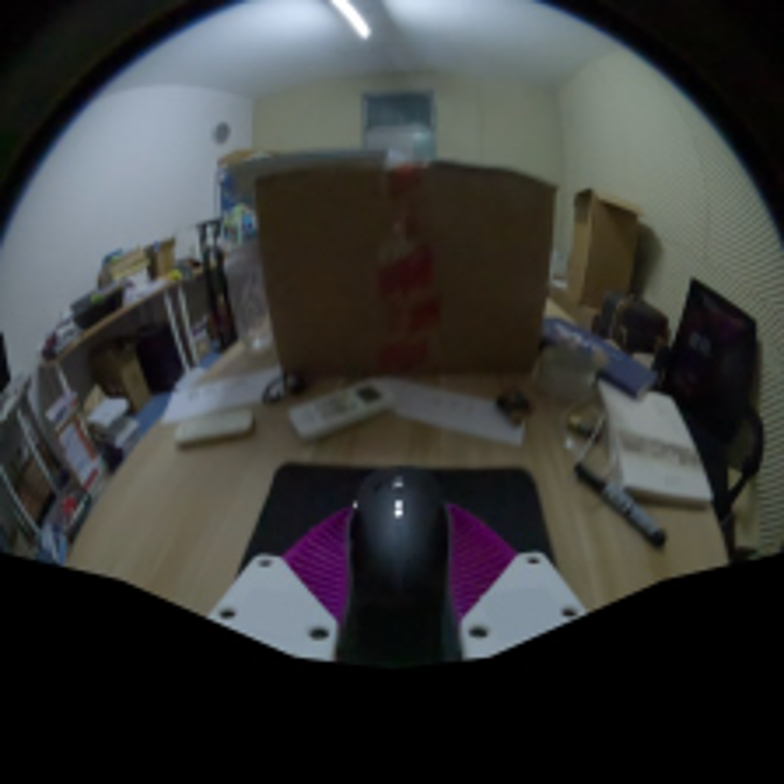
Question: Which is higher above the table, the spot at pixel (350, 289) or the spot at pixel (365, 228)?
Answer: the spot at pixel (365, 228)

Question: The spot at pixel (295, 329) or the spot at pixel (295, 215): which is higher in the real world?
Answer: the spot at pixel (295, 215)

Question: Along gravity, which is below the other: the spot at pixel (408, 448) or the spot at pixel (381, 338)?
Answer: the spot at pixel (408, 448)

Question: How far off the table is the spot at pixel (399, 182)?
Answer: 28.1 cm

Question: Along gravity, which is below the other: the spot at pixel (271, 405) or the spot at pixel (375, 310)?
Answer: the spot at pixel (271, 405)

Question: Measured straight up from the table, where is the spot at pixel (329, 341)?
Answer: 6.2 cm

